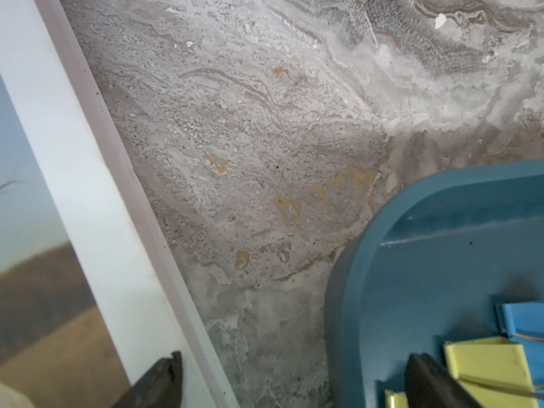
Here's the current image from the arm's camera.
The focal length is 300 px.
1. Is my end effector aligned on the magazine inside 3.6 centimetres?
nope
